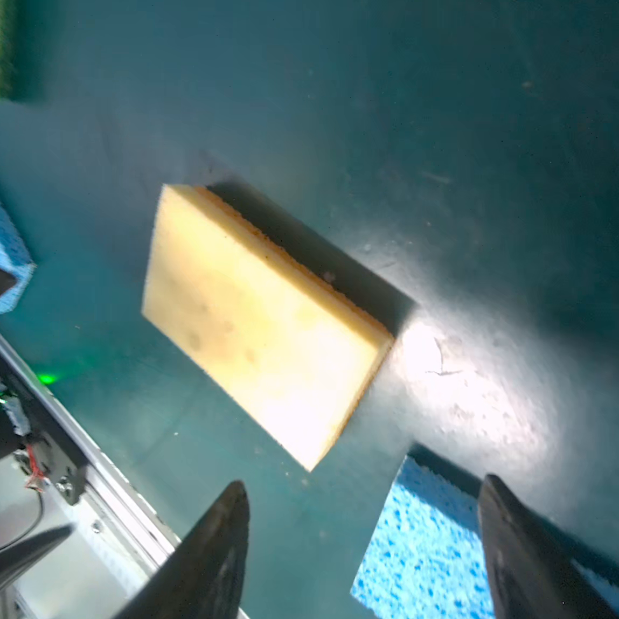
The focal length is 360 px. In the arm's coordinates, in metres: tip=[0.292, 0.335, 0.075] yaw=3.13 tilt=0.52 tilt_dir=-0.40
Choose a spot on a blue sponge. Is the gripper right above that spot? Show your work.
Blue sponge: at (424, 553)
Where the gripper would land: (422, 385)
Error right in the image ≈ 0.008 m
Error up in the image ≈ -0.063 m
Image right, in the arm's axes = (cos(yaw), sin(yaw)) = (cos(3.13), sin(3.13)) = (-1.000, 0.012)
Image up, in the arm's axes = (-sin(yaw), cos(yaw)) = (-0.012, -1.000)
Move = error right · image right + error up · image up = 0.008 · (-1.000, 0.012) + (-0.063) · (-0.012, -1.000) = (-0.007, 0.063) m
Target = tip + move = (0.292, 0.335) + (-0.007, 0.063) = (0.285, 0.398) m
Length of the move = √((-0.007)² + 0.063²) = 0.063 m
Lined up (within 0.02 m)? 0.063 ≥ 0.02, so no
